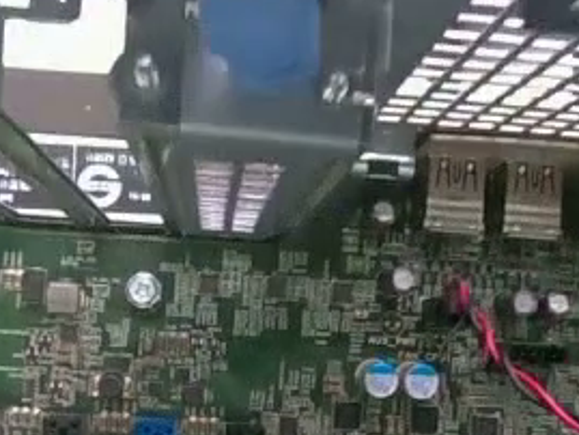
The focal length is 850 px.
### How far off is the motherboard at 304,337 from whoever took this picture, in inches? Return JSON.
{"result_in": 7.8}

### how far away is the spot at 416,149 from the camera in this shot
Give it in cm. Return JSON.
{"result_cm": 17.8}

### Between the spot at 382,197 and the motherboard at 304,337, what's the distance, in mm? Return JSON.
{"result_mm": 37}

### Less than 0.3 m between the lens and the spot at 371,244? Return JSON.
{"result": true}

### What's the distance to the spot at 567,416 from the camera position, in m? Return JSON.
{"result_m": 0.200}

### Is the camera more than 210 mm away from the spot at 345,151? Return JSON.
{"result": false}

